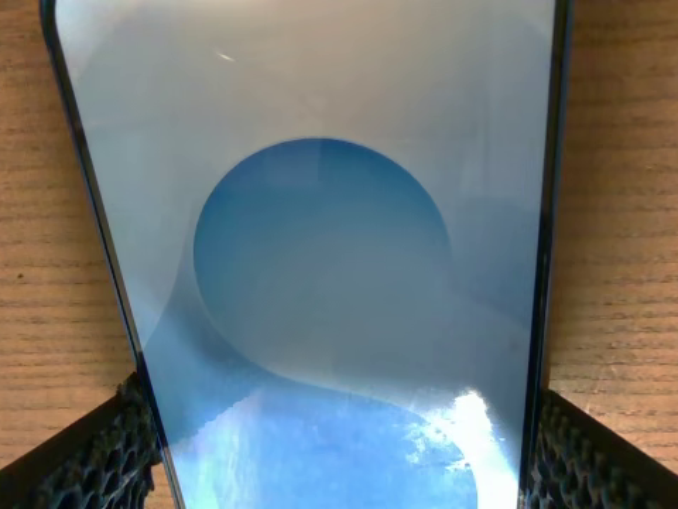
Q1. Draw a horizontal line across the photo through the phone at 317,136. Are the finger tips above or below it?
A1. below

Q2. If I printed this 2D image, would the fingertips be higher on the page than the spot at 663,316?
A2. no

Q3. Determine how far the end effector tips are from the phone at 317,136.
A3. roughly 2.2 inches

